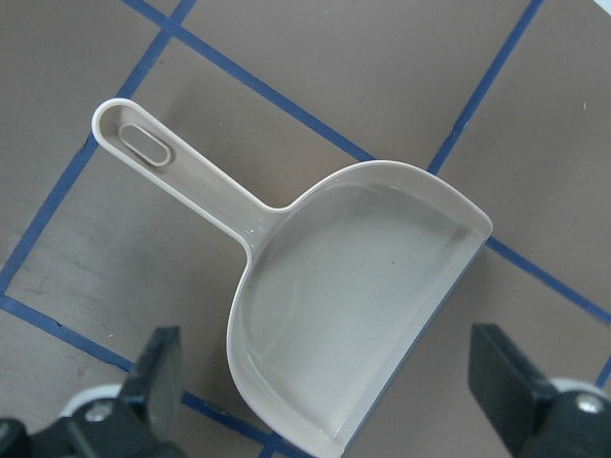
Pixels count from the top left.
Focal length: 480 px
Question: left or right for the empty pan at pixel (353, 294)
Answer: I'd say right.

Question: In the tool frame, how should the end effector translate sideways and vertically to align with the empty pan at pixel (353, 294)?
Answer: The gripper should go 35 mm right and 77 mm down.

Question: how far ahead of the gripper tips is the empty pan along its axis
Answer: Around 224 mm forward.

